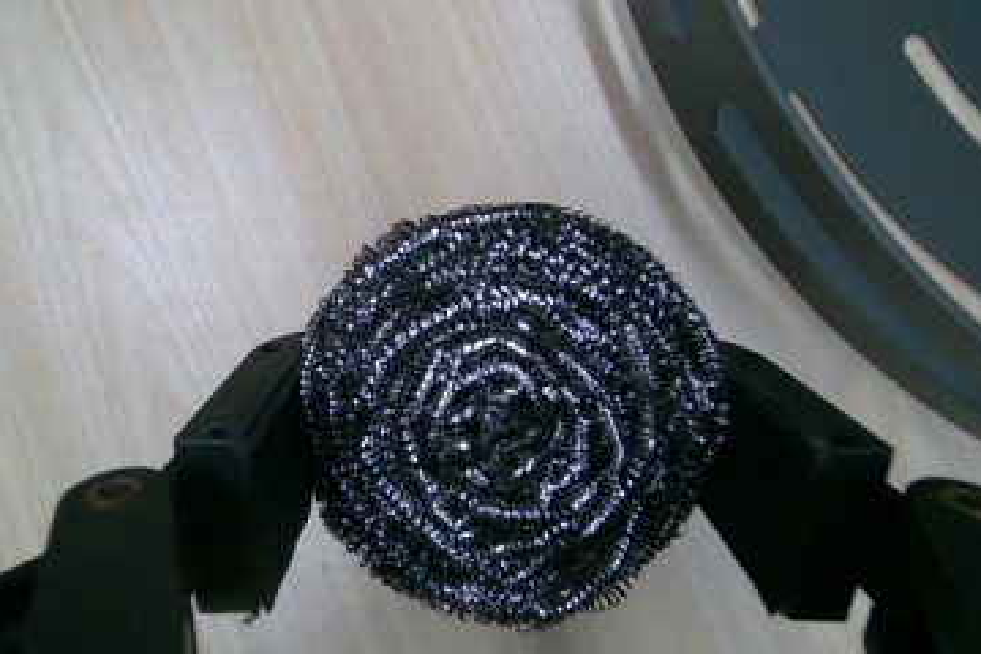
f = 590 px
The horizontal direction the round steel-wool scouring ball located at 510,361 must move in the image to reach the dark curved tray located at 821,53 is right.
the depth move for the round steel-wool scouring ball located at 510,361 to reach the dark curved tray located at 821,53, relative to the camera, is farther
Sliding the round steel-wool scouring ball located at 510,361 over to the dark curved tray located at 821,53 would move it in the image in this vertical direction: up.
